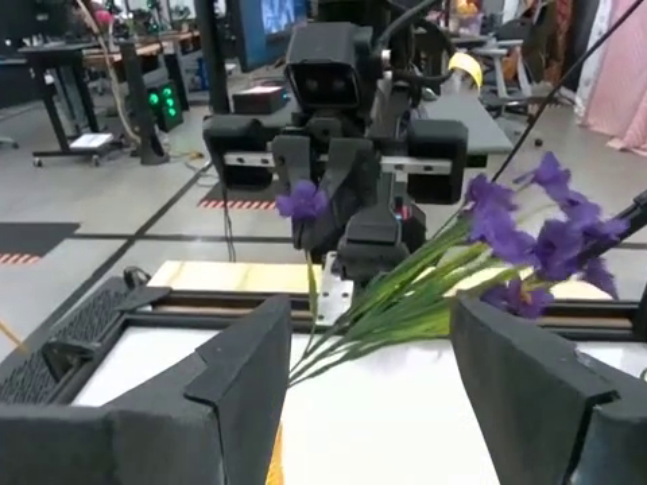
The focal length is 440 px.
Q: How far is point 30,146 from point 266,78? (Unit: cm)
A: about 454 cm
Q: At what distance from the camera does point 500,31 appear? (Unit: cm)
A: about 355 cm
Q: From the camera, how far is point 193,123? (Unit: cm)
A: about 520 cm
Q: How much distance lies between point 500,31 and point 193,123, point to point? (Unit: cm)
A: about 344 cm
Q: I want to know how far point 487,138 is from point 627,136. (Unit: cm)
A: about 323 cm
